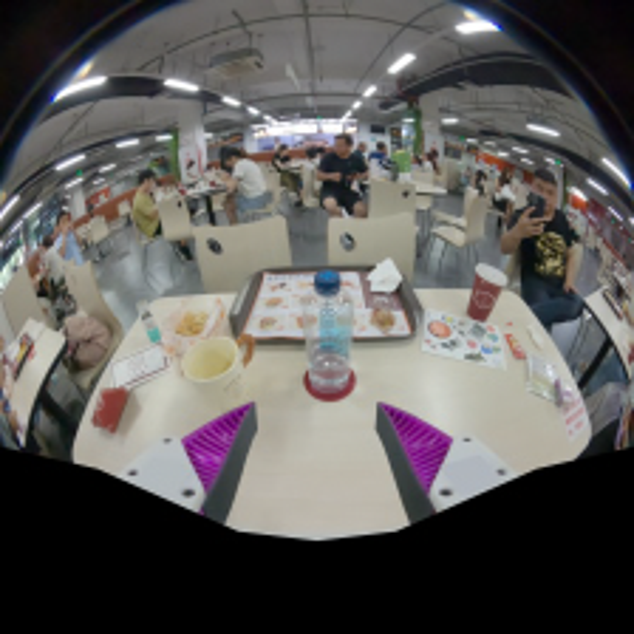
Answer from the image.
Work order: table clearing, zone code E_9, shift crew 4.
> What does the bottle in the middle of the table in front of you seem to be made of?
Clear plastic
> farther from camera: the tray seen at (284, 307) or the point seen at (312, 482)?
The tray.
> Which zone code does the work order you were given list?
The work order lists zone code E_9.
> Depth to the yellow bowl seen at (208, 360), please. Answer in cm.
Roughly 37.0 centimetres.
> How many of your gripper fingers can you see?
Two
> How far off is the red cup seen at (485, 290) from the point seen at (312, 482)? Answer in cm.
Roughly 51.4 centimetres.
> Check the photo: how much farther is the red cup seen at (485, 290) than point (335, 383)? Answer in cm.
Roughly 8.5 centimetres.
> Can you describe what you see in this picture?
I see a pale table in a busy fast-food style restaurant, holding a clear bottle, a tray, cups, food and papers, with people seated in the background and my two purple-lined gripper fingers in front.
